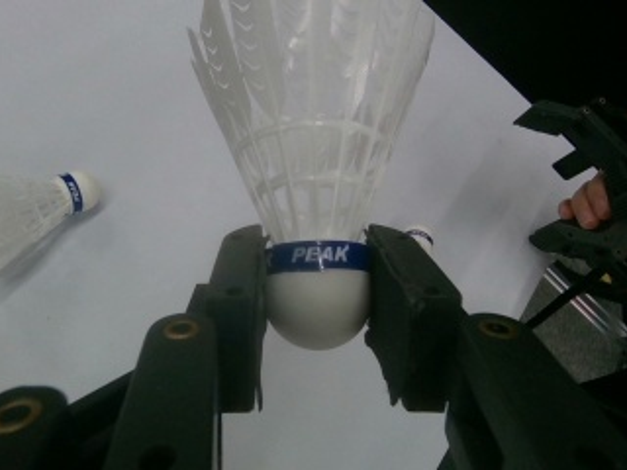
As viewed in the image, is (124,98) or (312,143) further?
(124,98)

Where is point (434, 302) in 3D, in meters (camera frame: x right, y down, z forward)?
(0.020, 0.012, 0.075)

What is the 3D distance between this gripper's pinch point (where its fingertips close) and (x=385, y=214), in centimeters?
26.0

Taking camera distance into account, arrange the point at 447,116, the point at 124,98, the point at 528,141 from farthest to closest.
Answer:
the point at 528,141 > the point at 447,116 > the point at 124,98

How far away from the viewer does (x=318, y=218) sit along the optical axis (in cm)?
9.2

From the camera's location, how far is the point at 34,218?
0.732ft

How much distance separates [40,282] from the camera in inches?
9.50

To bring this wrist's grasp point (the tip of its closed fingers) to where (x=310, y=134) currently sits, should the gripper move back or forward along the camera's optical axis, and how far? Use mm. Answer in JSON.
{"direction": "back", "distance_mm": 26}

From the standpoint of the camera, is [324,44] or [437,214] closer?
[324,44]

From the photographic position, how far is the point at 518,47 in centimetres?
56.7

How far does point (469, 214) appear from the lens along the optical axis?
0.404 meters

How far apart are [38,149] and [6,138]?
20 millimetres

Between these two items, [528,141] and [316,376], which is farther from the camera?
[528,141]

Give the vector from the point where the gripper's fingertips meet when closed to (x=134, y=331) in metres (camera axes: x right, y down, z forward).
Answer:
(-0.110, 0.053, 0.141)

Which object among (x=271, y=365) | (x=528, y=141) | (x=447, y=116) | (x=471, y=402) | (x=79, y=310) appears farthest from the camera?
(x=528, y=141)

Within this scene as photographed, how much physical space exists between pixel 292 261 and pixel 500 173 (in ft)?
1.318

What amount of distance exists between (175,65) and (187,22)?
48 mm

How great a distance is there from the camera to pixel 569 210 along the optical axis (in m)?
0.368

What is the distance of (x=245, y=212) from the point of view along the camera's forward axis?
31.3 cm

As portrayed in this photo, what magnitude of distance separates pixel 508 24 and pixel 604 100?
278 millimetres

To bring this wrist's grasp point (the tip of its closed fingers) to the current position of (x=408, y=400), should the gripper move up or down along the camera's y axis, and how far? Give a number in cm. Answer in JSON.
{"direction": "down", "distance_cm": 2.4}

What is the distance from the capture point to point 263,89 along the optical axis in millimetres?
86

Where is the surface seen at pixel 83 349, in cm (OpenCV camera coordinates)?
(-13.7, 6.8, 24.0)

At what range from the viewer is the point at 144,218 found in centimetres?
28.0

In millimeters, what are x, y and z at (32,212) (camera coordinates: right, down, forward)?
(-156, -13, 222)

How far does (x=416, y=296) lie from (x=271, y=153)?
0.135 ft
